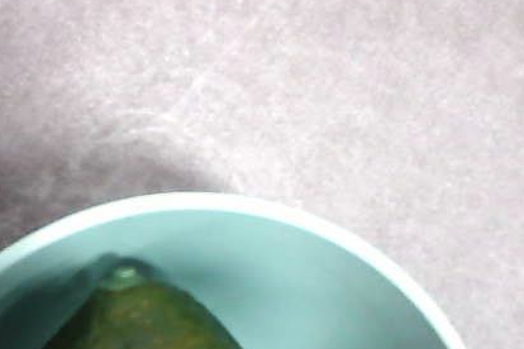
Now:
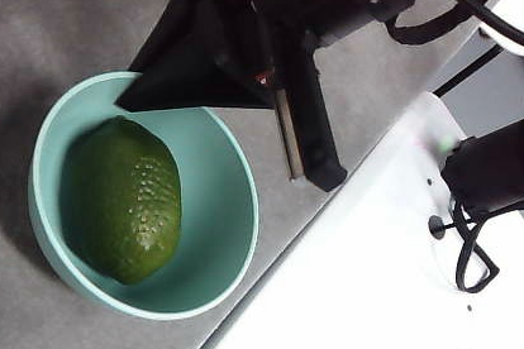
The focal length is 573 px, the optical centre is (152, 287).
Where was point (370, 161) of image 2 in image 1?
out of view
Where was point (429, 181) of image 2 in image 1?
out of view
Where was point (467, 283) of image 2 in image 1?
out of view
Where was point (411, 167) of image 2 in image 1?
out of view
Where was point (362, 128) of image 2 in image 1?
out of view
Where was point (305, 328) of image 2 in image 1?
out of view
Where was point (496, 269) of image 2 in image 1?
out of view
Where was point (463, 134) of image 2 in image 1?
out of view
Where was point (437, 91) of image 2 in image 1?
out of view
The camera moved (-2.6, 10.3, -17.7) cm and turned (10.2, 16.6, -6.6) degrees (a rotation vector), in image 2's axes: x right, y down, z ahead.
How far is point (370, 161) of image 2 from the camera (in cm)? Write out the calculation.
Match in image 1: out of view, so can't triangulate
Depth ~ 43.5 cm
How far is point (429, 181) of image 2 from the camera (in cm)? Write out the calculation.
Match in image 1: out of view, so can't triangulate
Depth ~ 46.6 cm
